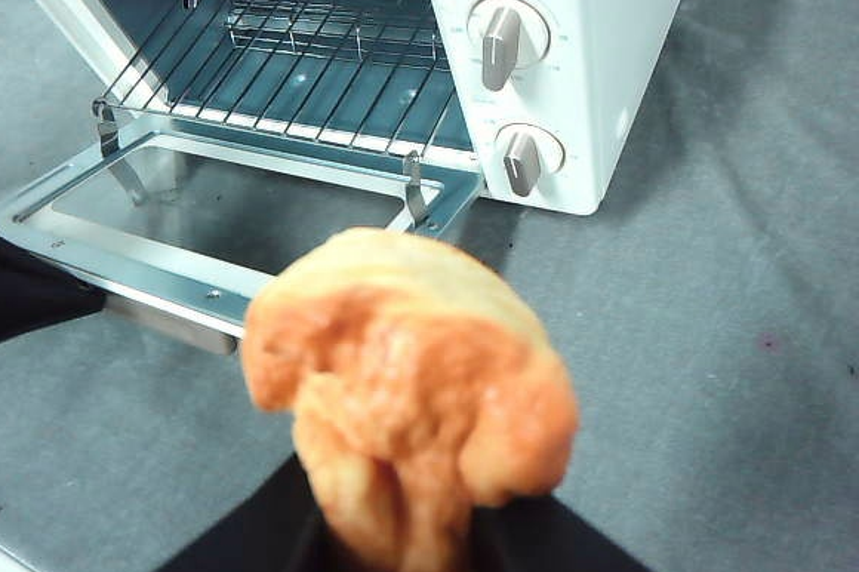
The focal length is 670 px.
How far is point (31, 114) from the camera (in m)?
0.63
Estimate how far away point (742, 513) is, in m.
0.30
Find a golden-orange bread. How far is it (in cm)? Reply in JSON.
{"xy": [422, 380], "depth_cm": 7.8}
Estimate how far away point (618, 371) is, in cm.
34.6
